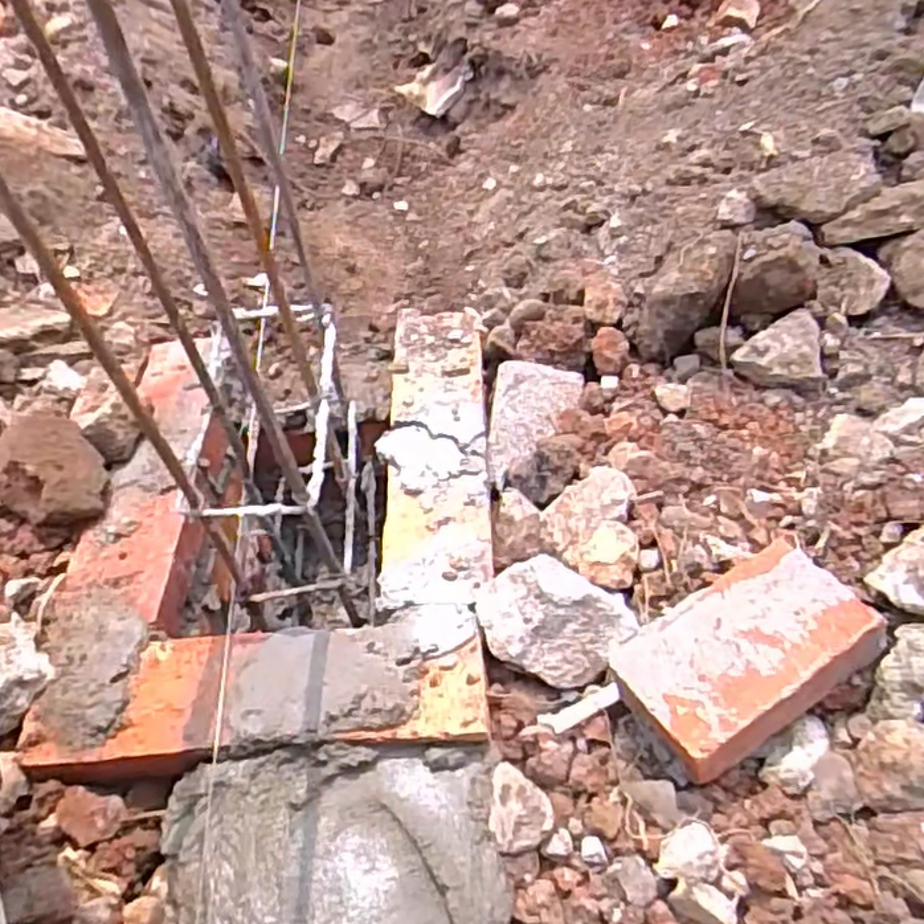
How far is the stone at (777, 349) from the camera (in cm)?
62.8
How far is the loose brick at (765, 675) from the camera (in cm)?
44.6
